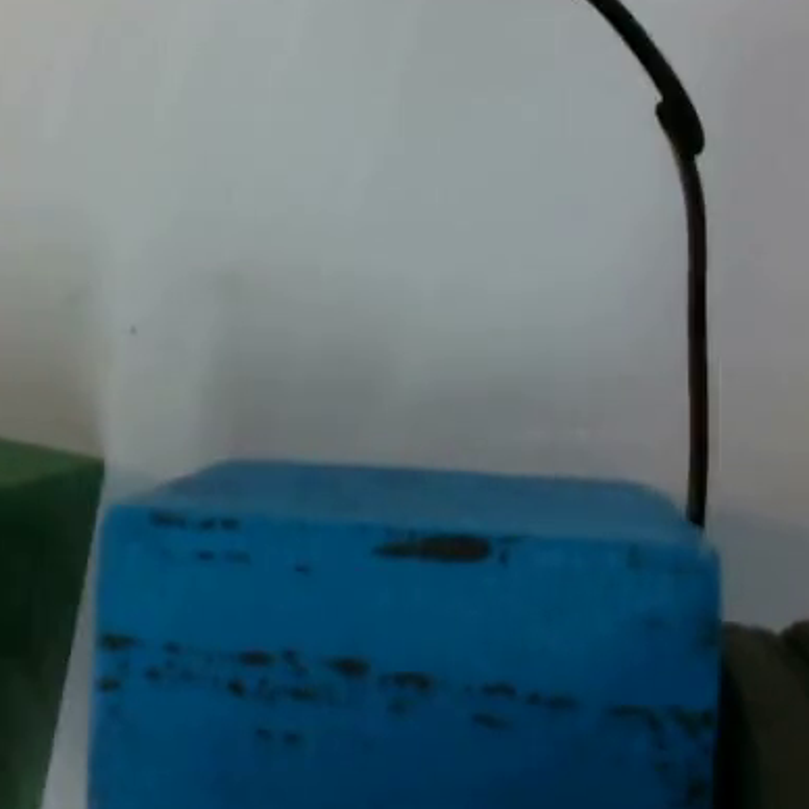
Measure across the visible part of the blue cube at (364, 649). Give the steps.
Physical size ≈ 5.0 cm
Opposite edges: (94, 649), (718, 649)
Apparent size = 718 - 94 = 624 px
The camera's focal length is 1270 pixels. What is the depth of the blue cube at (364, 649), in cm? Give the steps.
Distance from the camera = focal length * physical size / apparent size = 1270 * 5.0 / 624 = 10.2 cm
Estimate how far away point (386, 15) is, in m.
0.16
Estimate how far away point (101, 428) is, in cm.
16.4
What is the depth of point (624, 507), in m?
0.13
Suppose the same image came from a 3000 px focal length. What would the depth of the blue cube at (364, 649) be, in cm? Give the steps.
Distance from the camera = focal length * physical size / apparent size = 3000 * 5.0 / 624 = 24.0 cm
